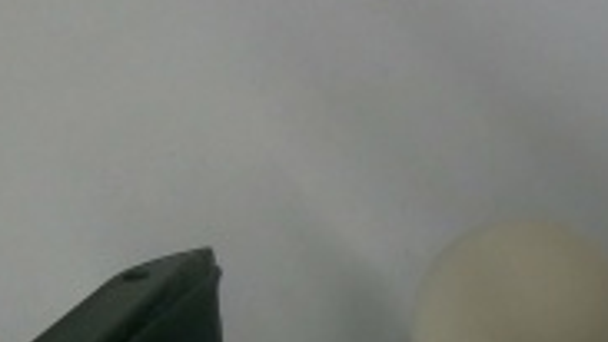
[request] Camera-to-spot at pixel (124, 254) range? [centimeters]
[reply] 16.6 centimeters
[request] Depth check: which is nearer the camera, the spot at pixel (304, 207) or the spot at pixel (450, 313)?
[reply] the spot at pixel (450, 313)
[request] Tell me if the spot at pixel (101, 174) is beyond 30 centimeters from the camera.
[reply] no
